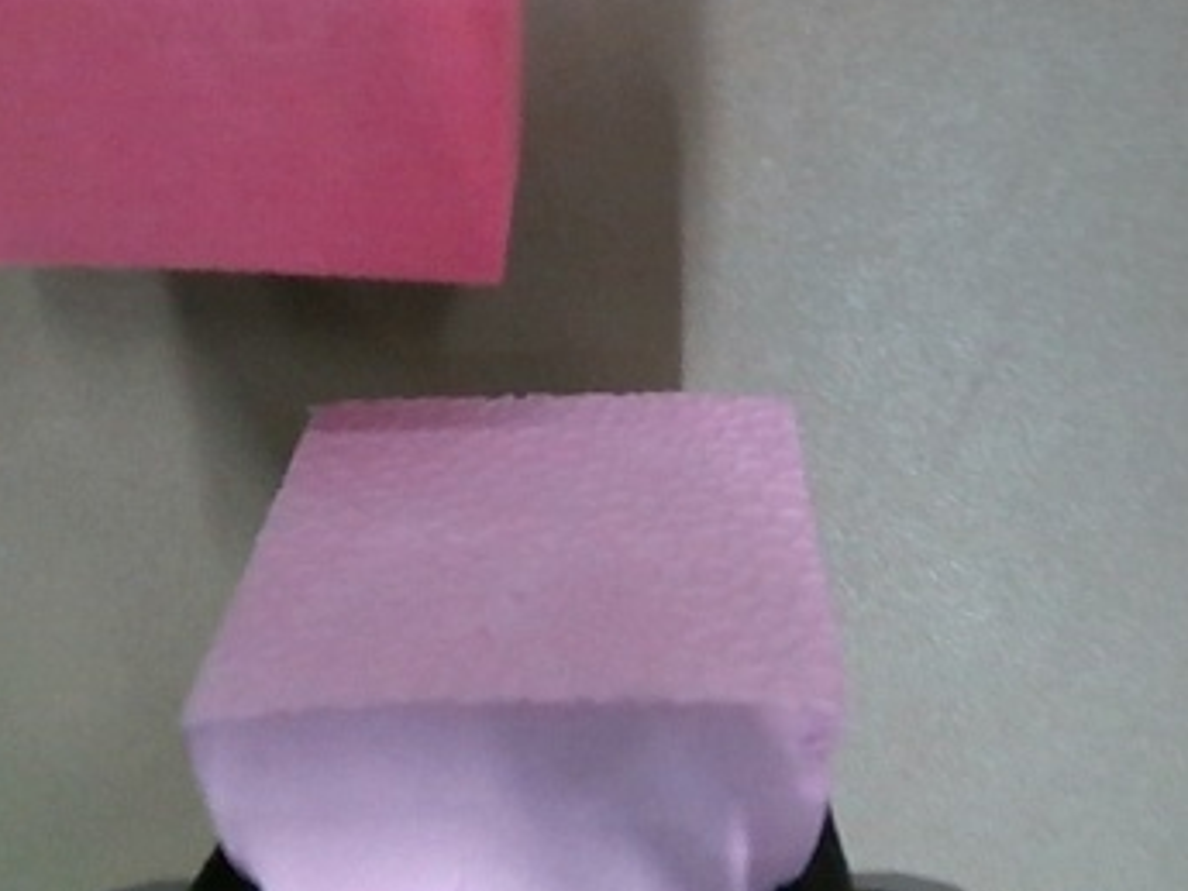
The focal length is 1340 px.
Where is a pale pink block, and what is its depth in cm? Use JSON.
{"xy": [511, 713], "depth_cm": 11.5}
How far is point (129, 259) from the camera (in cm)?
14.0
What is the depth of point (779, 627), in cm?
12.3
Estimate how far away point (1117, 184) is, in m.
0.202
